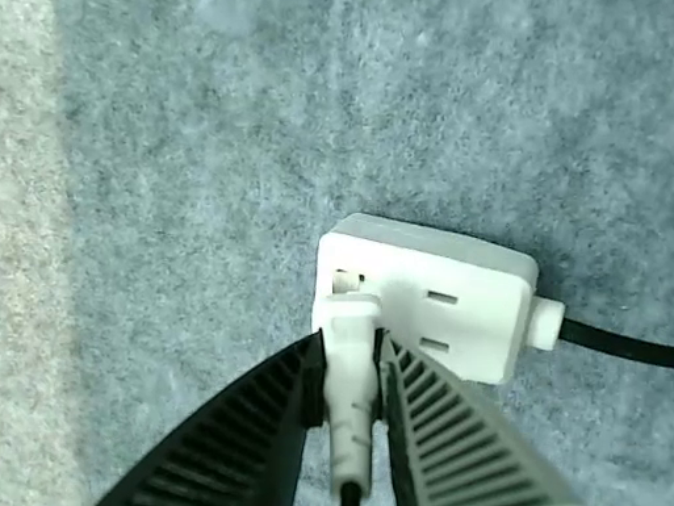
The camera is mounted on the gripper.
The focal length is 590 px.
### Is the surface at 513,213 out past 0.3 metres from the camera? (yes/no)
no

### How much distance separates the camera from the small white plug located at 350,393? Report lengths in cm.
approximately 12.1 centimetres

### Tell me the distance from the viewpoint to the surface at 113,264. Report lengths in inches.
approximately 7.1 inches

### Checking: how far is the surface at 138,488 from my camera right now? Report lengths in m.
approximately 0.085 metres

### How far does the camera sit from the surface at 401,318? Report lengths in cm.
approximately 14.5 centimetres

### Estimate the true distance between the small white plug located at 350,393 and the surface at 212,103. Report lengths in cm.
approximately 8.6 centimetres

